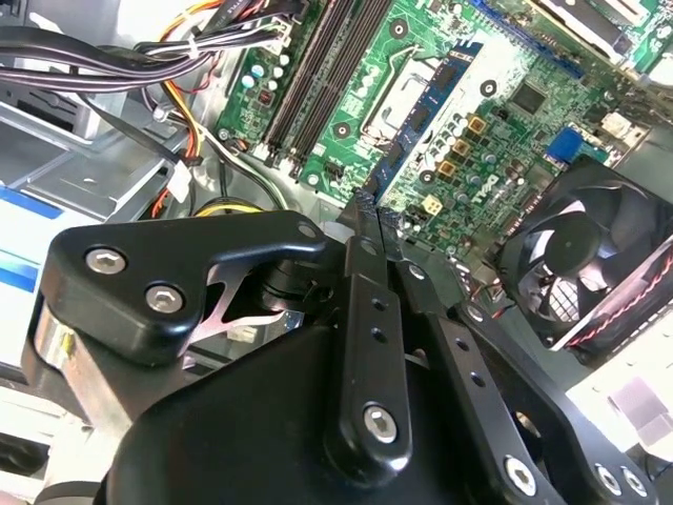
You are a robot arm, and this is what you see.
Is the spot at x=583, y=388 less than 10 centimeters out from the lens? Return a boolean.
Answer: false
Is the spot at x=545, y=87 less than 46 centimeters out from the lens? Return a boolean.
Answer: true
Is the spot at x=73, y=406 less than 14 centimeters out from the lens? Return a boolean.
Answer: true
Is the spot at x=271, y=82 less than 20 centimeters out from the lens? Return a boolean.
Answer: false
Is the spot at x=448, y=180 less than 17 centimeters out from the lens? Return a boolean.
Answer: false
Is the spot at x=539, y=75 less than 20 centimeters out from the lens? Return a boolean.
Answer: false
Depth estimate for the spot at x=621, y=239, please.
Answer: 21.7 centimeters
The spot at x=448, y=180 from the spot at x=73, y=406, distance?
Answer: 28.9 centimeters
